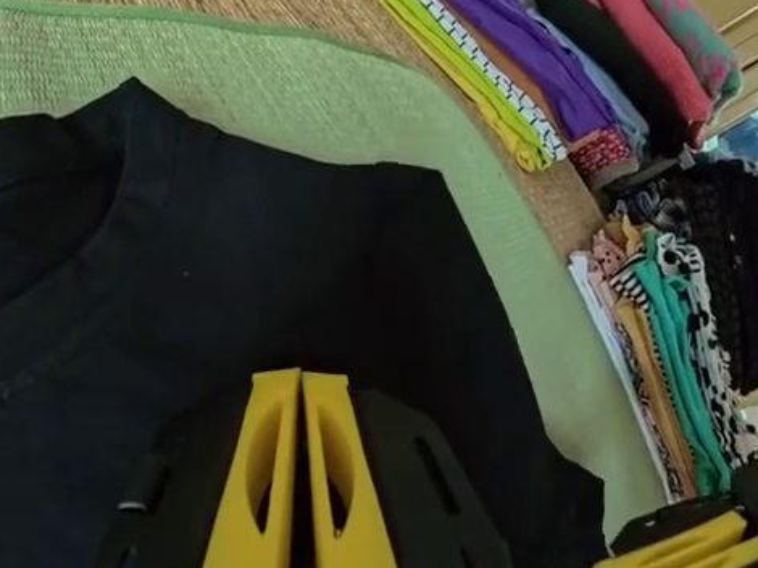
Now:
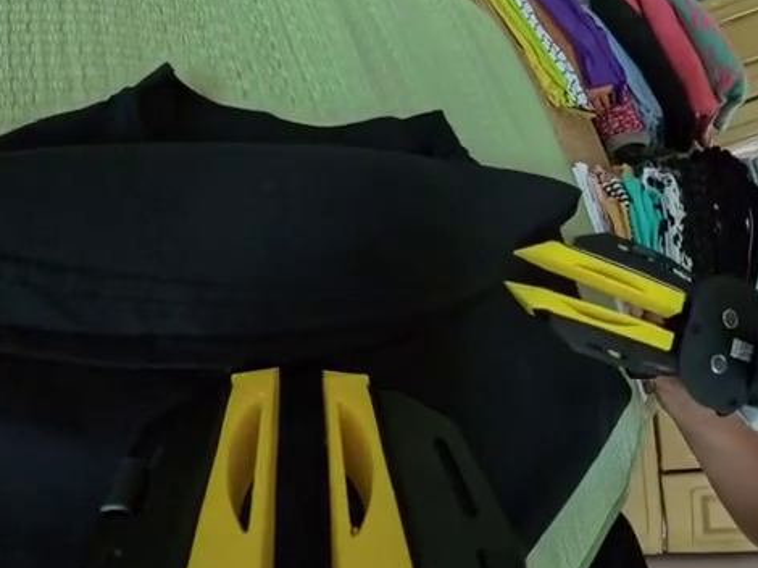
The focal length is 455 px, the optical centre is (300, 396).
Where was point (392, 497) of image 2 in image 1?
moved
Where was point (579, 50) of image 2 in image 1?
[550, 91]
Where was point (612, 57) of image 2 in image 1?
[591, 88]
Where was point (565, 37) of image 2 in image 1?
[527, 76]
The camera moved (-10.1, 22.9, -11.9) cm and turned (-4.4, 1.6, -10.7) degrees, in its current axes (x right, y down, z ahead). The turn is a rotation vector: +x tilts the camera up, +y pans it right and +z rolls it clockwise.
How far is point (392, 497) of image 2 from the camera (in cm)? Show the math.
Same point in image 1: it moved, so can't triangulate
Depth by eye ≈ 8.7 cm
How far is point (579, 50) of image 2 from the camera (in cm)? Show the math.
Same point in image 1: (550, 91)
Lens distortion: too large to triangulate
Depth by eye ≈ 54.4 cm
